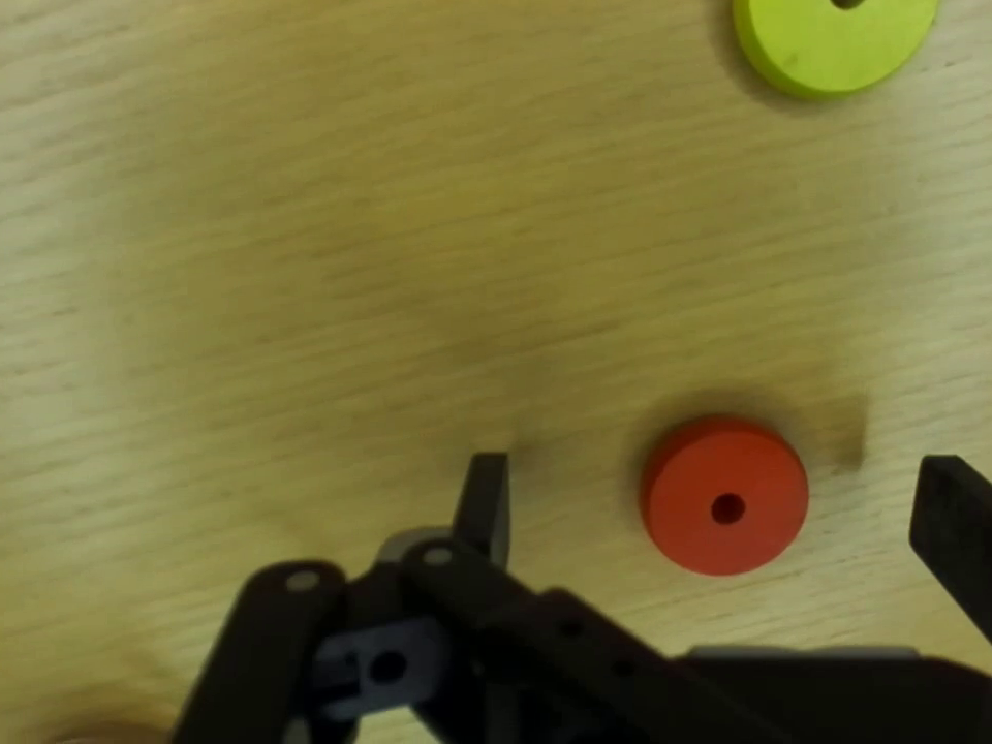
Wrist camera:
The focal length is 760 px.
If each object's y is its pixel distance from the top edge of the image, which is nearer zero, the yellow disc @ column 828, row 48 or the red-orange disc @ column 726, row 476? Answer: the yellow disc
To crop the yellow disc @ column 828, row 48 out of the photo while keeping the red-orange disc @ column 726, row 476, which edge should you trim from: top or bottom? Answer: top
